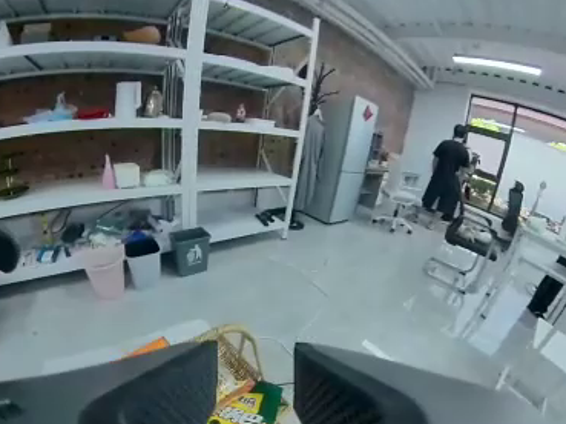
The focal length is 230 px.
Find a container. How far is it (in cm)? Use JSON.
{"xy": [189, 245], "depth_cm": 149.9}
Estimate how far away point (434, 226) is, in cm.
327.6
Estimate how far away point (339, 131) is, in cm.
237.5
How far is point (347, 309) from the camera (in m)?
1.429
